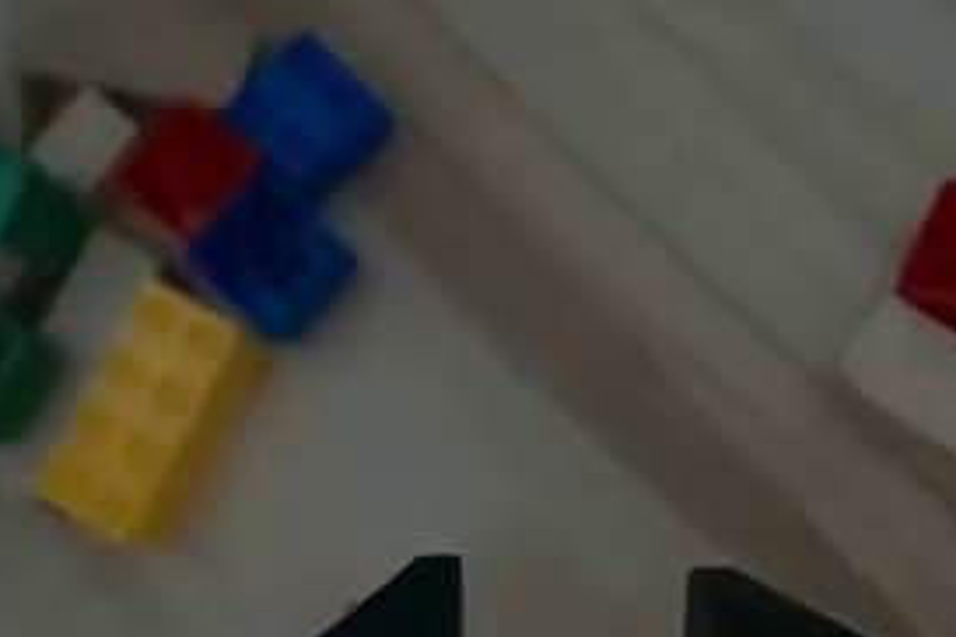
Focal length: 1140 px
**Would moving the yellow brick at (162, 400) left or right bring it to the horizontal centre of the image?**
right

**In screen terms, is the yellow brick at (162, 400) up or down from the small blue block at (316, 124)?**
down

**If the small blue block at (316, 124) were picked up and set down at the yellow brick at (162, 400), which way would it have moved across the image: left or right?**
left

**Is the yellow brick at (162, 400) too wide for the robot's fingers, which open to 9 cm?**
no

**In this gripper camera view, is the small blue block at (316, 124) narrow enough to fit between fingers that open to 7 cm?**
yes

